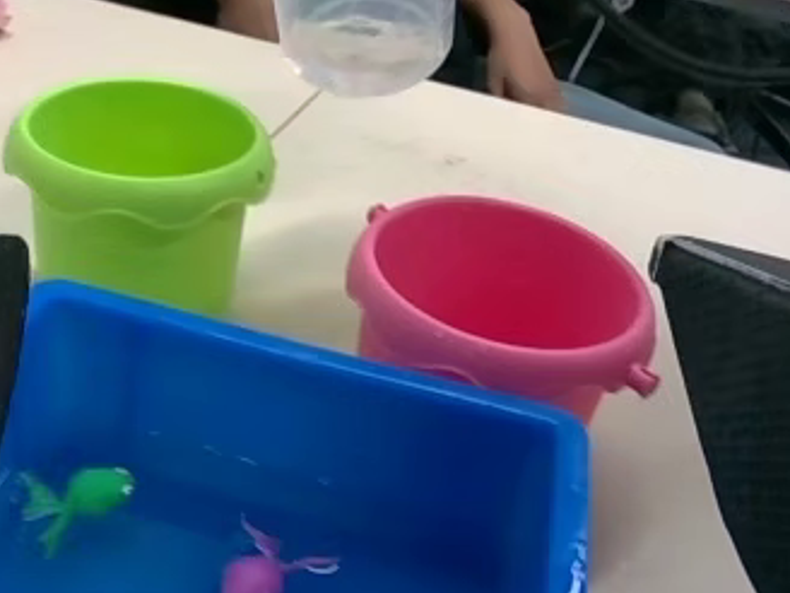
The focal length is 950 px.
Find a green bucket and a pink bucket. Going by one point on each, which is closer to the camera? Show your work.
Green bucket: at (155, 133), depth ≈ 46.0 cm
Pink bucket: at (545, 309), depth ≈ 38.2 cm
Comparison: 38.2 < 46.0
Closer: pink bucket
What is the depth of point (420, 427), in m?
0.296
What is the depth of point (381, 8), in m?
0.402
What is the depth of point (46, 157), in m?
0.374
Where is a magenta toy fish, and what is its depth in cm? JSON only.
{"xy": [251, 579], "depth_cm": 28.4}
